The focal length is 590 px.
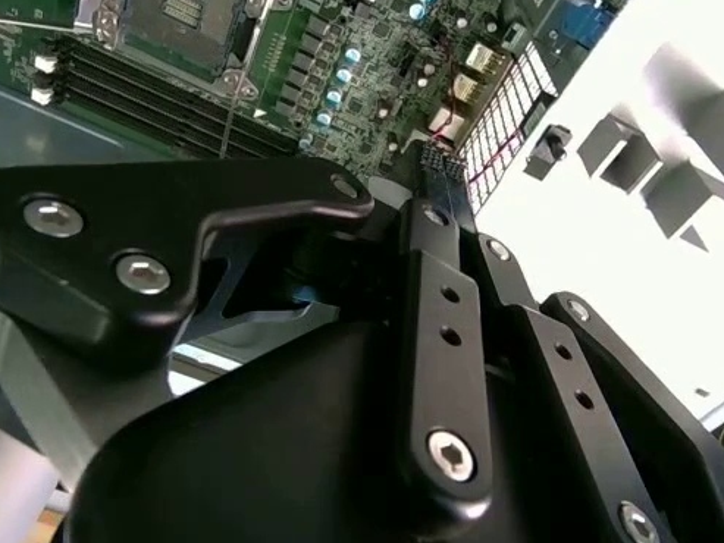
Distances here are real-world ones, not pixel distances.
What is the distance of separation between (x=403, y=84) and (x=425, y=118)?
0.92 inches

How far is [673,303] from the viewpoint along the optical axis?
437 millimetres

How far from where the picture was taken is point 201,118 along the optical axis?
35.4 cm

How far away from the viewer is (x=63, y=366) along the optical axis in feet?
0.236

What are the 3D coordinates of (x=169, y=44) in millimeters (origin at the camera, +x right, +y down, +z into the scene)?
(-106, -126, 328)

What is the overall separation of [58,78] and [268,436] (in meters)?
0.340

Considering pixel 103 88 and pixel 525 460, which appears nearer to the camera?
pixel 525 460

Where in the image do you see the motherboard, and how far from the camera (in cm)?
(356, 68), 32.9 cm

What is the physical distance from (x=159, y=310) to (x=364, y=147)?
29.9cm

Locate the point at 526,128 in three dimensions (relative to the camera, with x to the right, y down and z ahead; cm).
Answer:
(5.7, -5.0, 20.2)

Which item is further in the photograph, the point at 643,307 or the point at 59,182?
the point at 643,307

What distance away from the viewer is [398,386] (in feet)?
0.248

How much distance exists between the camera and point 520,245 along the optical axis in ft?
1.360

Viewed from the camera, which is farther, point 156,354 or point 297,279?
point 297,279

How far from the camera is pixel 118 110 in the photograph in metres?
0.356

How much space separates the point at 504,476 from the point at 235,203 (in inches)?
2.33

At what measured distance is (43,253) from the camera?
0.071 m

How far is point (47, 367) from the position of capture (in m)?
0.071
